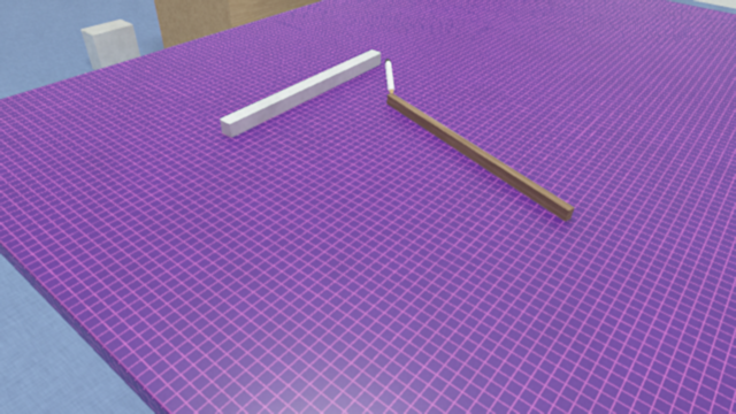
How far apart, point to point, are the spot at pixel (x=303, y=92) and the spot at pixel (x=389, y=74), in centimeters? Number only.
14.5

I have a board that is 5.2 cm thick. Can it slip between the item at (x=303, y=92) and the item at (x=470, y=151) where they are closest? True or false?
true

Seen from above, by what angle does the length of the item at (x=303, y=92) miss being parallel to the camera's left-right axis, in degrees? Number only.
52

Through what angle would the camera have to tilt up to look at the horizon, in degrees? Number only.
38

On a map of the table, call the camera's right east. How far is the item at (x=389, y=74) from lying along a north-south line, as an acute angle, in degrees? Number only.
2

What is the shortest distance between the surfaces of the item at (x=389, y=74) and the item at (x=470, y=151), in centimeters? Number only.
1.3

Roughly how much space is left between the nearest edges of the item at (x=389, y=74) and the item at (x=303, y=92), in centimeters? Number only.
0.8

